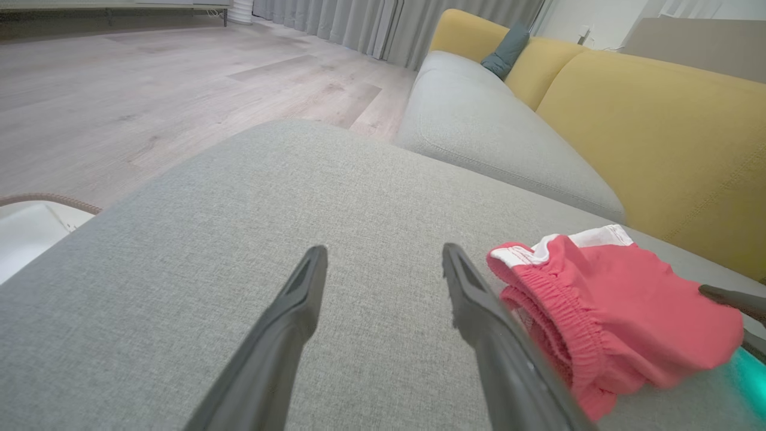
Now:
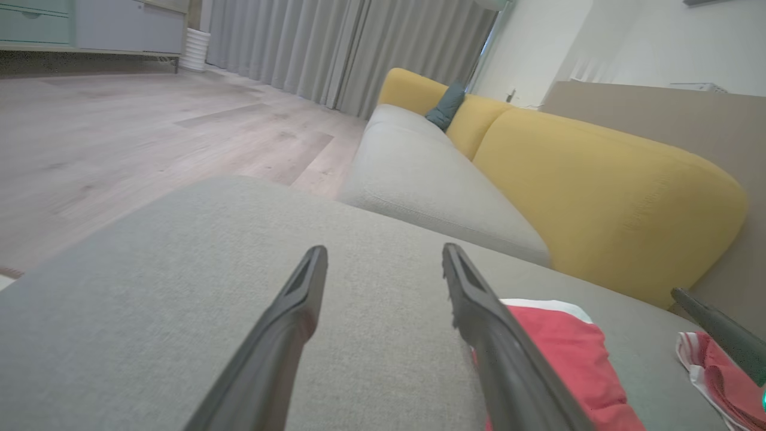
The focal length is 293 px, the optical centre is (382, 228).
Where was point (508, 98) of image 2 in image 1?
[581, 40]
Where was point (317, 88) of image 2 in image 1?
[364, 38]
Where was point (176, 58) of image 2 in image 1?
[224, 11]
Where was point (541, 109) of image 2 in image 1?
[622, 51]
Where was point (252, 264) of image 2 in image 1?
[325, 201]
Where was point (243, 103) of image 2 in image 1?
[291, 55]
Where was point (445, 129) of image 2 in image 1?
[504, 77]
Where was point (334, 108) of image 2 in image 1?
[381, 58]
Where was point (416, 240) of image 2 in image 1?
[486, 188]
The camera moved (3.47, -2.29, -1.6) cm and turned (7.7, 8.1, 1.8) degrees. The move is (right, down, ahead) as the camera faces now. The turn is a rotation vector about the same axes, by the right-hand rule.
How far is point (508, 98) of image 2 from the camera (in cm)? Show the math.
In image 1: (581, 40)
Lens distortion: too large to triangulate
Depth by eye: about 225.2 cm
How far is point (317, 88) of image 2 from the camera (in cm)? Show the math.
In image 1: (364, 38)
Lens distortion: small
Without the rotation = (364, 38) rotated by (-7.7, -8.1, -1.8) degrees = (320, 88)
Shift in x = 320 - 317 = 3 px, too small to triangulate
Depth by eye: about 357.1 cm
